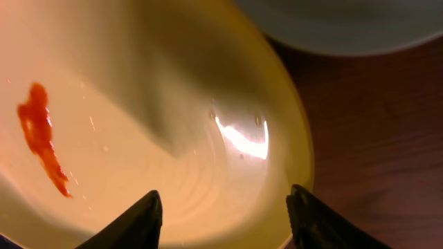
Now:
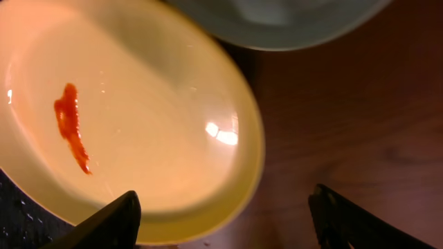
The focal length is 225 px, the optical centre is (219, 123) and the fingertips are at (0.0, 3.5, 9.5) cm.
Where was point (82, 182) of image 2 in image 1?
[61, 207]
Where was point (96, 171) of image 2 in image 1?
[77, 195]
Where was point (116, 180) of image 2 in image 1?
[103, 206]
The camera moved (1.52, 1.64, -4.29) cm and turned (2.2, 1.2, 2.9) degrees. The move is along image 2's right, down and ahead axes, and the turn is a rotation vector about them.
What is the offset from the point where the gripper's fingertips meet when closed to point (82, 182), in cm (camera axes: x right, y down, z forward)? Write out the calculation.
Match in image 1: (61, 207)
Lens distortion: small
Without the rotation = (61, 207) rotated by (-2.2, -1.2, -2.9) degrees = (56, 227)
Parallax in y = 227 - 182 = 45 px
Pixels from centre = 227 - 123 = 104 px
Depth = (focal length * move down - pixels from centre * move ahead) / parallax = (225 * 1.64 - 104 * (-4.29)) / 45 = (369 - (-446.16)) / 45 = 815.16 / 45 = 18.1 cm
Right of the camera = (x - centre x) * depth / focal length = (82 - 219) * 18.1 / 225 = -11.0 cm
Down from the camera = (y - centre y) * depth / focal length = (182 - 123) * 18.1 / 225 = 4.7 cm
Offset = (right, down, depth) - fingertips = (-11.0, 4.7, 18.1) - (0.0, 3.5, 9.5) = (-11.0, 1.2, 8.6) cm
Would closing now pinch that exact spot? no
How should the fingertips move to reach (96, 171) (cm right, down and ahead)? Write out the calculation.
Match in image 1: (77, 195)
Lens distortion: small
Without the rotation = (77, 195) rotated by (-2.2, -1.2, -2.9) degrees = (72, 213)
Parallax in y = 213 - 171 = 42 px
Pixels from centre = 213 - 123 = 90 px
Depth = (focal length * move down - pixels from centre * move ahead) / parallax = (225 * 1.64 - 90 * (-4.29)) / 42 = (369 - (-386.1)) / 42 = 755.1 / 42 = 18.0 cm
Right of the camera = (x - centre x) * depth / focal length = (96 - 219) * 18.0 / 225 = -9.8 cm
Down from the camera = (y - centre y) * depth / focal length = (171 - 123) * 18.0 / 225 = 3.8 cm
Offset = (right, down, depth) - fingertips = (-9.8, 3.8, 18.0) - (0.0, 3.5, 9.5) = (-9.8, 0.3, 8.5) cm
Would closing now pinch that exact spot? no
